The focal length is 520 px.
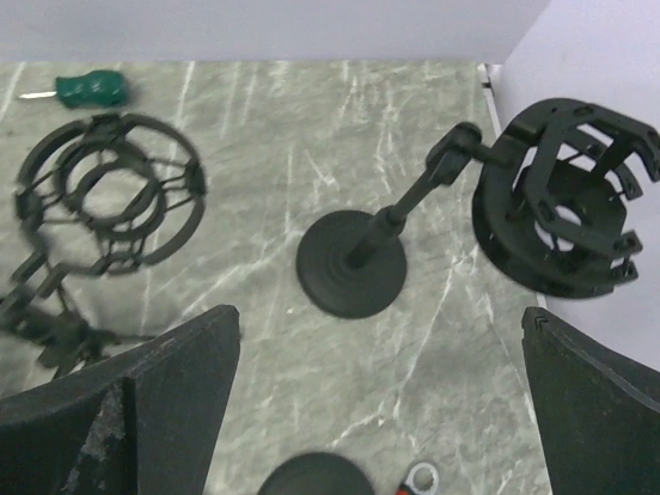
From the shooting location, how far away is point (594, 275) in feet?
0.790

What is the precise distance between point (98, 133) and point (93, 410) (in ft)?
0.849

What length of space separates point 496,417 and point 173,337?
0.461m

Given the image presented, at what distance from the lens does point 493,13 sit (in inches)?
21.09

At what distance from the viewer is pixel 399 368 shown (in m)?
0.503

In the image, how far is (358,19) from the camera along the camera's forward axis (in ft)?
1.716

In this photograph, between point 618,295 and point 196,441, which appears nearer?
point 196,441

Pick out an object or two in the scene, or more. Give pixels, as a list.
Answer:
- empty shock mount (563, 197)

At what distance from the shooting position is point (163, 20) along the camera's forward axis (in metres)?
0.496

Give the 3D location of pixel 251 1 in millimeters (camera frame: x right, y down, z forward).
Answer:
(-69, -223, 483)

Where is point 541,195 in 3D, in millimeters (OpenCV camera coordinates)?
(98, -24, 230)

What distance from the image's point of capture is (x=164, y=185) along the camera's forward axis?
12.29 inches

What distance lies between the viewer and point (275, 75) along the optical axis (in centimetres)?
56.4

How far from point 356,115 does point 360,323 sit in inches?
8.91

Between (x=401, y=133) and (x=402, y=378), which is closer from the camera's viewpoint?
(x=402, y=378)

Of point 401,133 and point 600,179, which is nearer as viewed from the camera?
point 600,179

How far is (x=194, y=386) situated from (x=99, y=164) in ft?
0.753

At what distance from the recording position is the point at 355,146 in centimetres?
55.8
